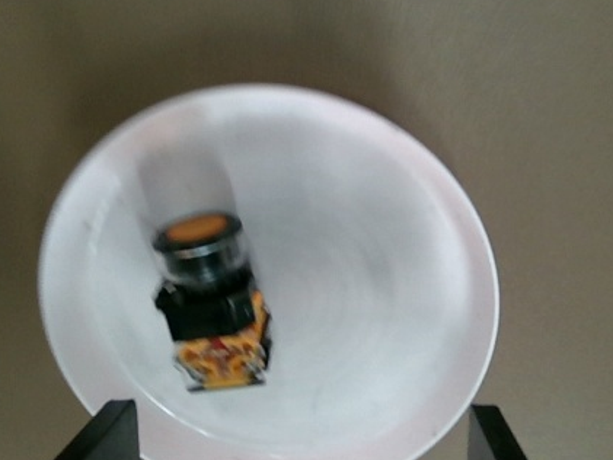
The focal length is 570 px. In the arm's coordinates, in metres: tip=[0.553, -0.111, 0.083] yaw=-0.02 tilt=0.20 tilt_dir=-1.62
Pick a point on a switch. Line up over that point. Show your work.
Switch: pixel (210, 297)
Going straight down, the gripper lands at: (319, 295)
Offset right in the picture ≈ -0.038 m
Offset up in the picture ≈ 0.014 m
Picture right, in the arm's axes = (cos(yaw), sin(yaw)) = (cos(-0.02), sin(-0.02)) = (1.000, -0.020)
Picture up, in the arm's axes = (-sin(yaw), cos(yaw)) = (0.020, 1.000)
Move = offset right × picture right + offset up × picture up = -0.038 × (1.000, -0.020) + 0.014 × (0.020, 1.000) = (-0.038, 0.015) m
Target = tip + move = (0.553, -0.111) + (-0.038, 0.015) = (0.515, -0.096) m
Distance to move = √((-0.038)² + 0.015²) = 0.041 m
Lined up already (within 0.02 m)? 0.041 ≥ 0.02, so no
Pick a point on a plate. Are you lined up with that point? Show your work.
Plate: pixel (372, 286)
Going straight down, the gripper lands at: (319, 295)
Offset right in the picture ≈ 0.022 m
Offset up in the picture ≈ 0.004 m
Picture right, in the arm's axes = (cos(yaw), sin(yaw)) = (cos(-0.02), sin(-0.02)) = (1.000, -0.020)
Picture up, in the arm's axes = (-sin(yaw), cos(yaw)) = (0.020, 1.000)
Move = offset right × picture right + offset up × picture up = 0.022 × (1.000, -0.020) + 0.004 × (0.020, 1.000) = (0.022, 0.004) m
Target = tip + move = (0.553, -0.111) + (0.022, 0.004) = (0.575, -0.107) m
Distance to move = √(0.022² + 0.004²) = 0.022 m
Lined up (within 0.02 m)? 0.022 ≥ 0.02, so no
